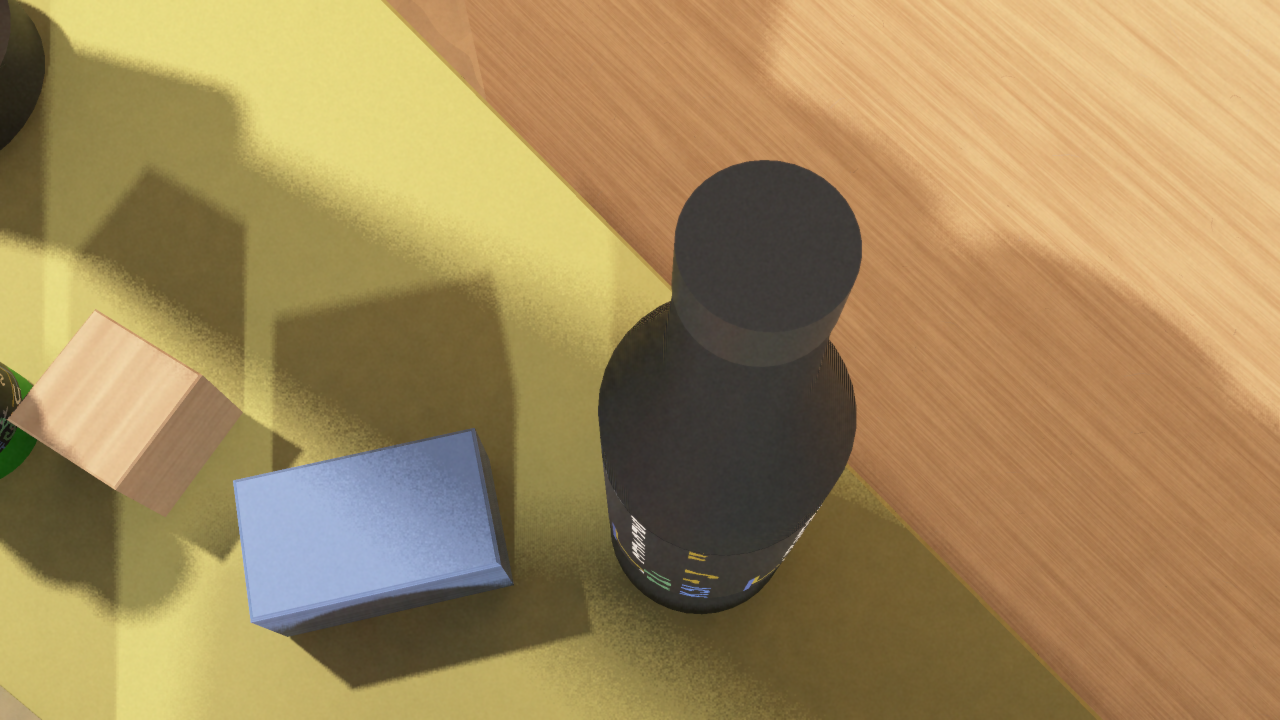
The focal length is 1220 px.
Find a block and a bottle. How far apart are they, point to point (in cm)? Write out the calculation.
Block: pixel (371, 534), depth ≈ 36.9 cm
Bottle: pixel (732, 390), depth ≈ 22.0 cm
Difference across the image ≈ 10.9 cm
Depth difference = 36.9 − 22.0 = 14.9 cm
Straight-line distance = √(difference across the image² + depth difference²) = √(10.9² + 14.9²) = 18.5 cm
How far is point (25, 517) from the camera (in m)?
0.41
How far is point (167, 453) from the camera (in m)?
0.39
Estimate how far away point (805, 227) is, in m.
0.20
